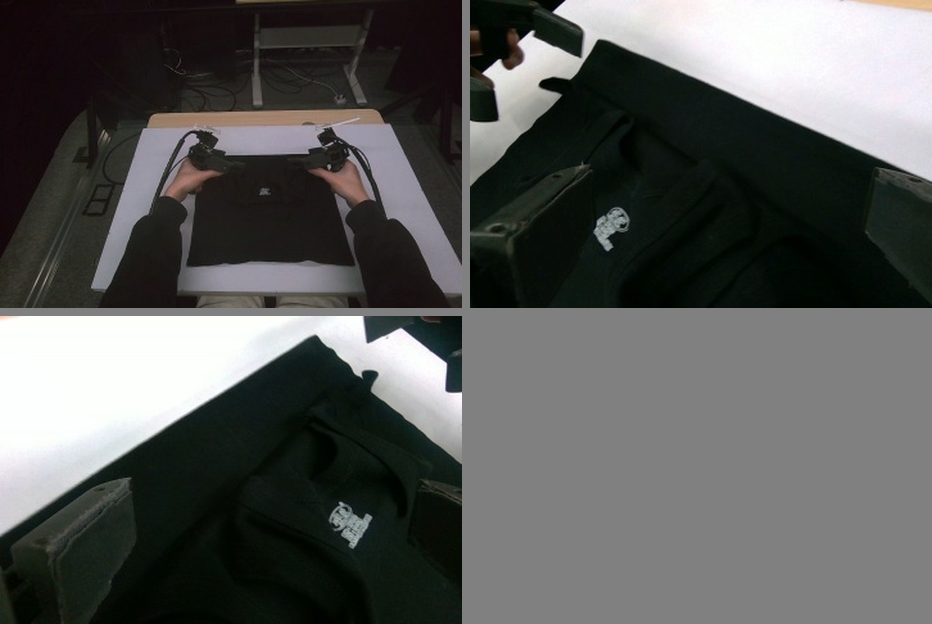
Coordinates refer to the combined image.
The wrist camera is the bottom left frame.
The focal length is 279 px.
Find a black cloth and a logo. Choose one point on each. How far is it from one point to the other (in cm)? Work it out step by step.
Black cloth: at (220, 470), depth ~ 18.5 cm
Logo: at (351, 524), depth ~ 20.1 cm
Difference in the image plane ~ 10.1 cm
Depth difference = 20.1 - 18.5 = 1.6 cm
Total distance = sqrt(difference in the image plane**2 + depth difference**2) = sqrt(10.1**2 + 1.6**2) = 10.2 cm
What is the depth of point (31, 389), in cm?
16.8
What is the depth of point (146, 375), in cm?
20.8
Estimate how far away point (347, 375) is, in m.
0.31
